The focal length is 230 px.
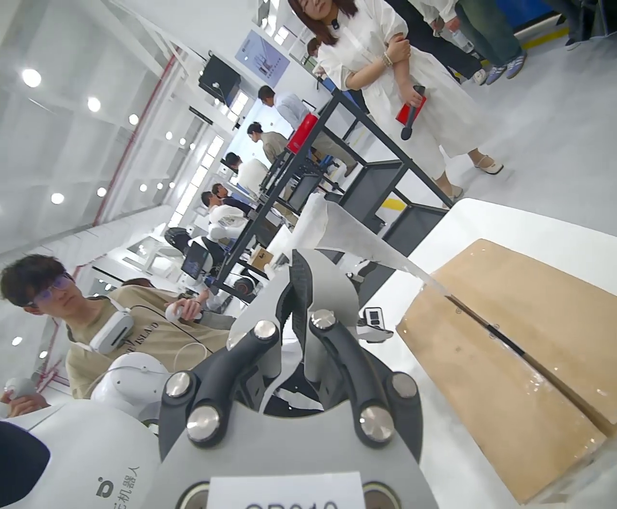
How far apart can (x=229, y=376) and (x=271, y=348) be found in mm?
16

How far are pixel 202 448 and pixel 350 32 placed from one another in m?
1.430

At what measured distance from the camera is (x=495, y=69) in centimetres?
181.1

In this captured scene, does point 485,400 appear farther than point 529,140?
No

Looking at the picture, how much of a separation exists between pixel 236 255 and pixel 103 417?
1.785 ft

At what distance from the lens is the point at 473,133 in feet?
3.897

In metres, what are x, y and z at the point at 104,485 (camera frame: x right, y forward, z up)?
(-0.240, 0.252, -0.280)

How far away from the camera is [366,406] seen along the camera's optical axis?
5.9 cm

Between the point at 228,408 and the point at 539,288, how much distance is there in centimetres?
42.2

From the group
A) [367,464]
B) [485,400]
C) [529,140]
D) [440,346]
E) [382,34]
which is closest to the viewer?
[367,464]

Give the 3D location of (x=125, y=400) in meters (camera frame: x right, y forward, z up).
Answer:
(-0.329, 0.413, -0.270)

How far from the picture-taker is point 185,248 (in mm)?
1550

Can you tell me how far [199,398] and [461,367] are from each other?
1.330 ft

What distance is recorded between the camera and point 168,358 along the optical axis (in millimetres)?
771

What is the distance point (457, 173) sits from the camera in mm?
1666

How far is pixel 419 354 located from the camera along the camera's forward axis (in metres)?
0.412

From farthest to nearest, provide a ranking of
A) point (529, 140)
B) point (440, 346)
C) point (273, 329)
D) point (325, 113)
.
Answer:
point (529, 140) → point (325, 113) → point (440, 346) → point (273, 329)

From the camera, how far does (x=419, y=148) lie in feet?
4.070

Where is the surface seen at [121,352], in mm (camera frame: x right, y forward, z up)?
(-599, 745, -323)

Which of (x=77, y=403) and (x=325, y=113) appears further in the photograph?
(x=325, y=113)

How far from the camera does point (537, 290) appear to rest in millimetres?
302

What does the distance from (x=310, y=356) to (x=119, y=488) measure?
383 millimetres

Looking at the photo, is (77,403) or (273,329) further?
(77,403)
